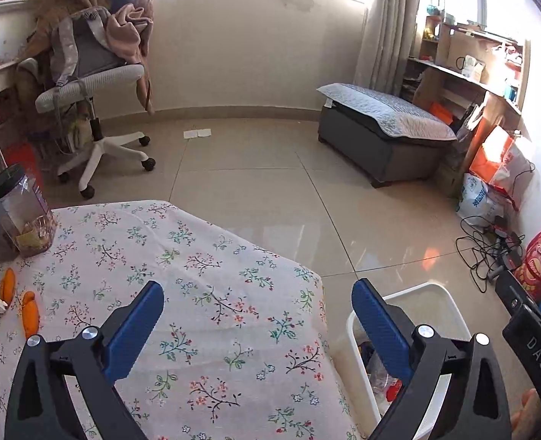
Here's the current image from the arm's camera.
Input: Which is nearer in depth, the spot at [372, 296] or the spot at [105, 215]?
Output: spot at [372, 296]
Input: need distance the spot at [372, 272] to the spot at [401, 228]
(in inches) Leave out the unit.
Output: 11.6
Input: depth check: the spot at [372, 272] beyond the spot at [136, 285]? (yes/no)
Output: Yes.
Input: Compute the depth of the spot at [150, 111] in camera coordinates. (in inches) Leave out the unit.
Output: 41.4
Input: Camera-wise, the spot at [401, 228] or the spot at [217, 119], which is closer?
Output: spot at [401, 228]
